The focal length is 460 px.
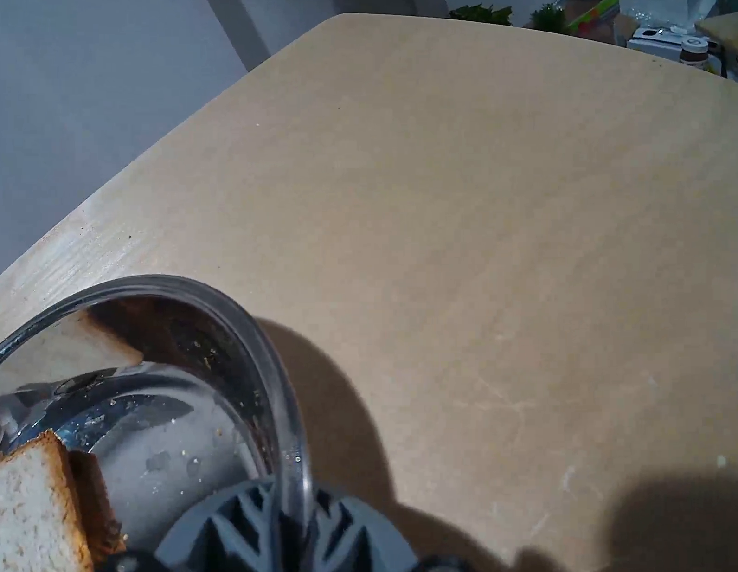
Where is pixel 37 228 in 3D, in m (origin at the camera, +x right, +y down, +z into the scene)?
(-1.121, -0.229, 1.373)

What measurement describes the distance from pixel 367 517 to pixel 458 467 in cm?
4.4

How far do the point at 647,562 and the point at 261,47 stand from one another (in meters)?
1.792

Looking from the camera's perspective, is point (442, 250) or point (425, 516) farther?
point (442, 250)

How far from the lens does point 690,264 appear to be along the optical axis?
0.136 meters

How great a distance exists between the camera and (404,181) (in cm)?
20.4

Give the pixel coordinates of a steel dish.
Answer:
(280, 382)

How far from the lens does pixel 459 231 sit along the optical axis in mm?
174

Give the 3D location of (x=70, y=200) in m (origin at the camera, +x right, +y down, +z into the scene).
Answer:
(-1.002, -0.320, 1.405)

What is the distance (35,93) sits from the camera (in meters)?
1.210

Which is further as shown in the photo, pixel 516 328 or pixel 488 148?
pixel 488 148

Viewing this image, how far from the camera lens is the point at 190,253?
226 millimetres

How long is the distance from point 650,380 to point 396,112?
0.180 metres

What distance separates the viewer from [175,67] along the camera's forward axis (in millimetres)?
1292

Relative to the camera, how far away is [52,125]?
1280mm

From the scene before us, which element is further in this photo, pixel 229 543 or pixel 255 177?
pixel 255 177

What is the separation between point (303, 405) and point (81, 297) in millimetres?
88

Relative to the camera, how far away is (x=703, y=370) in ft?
0.375
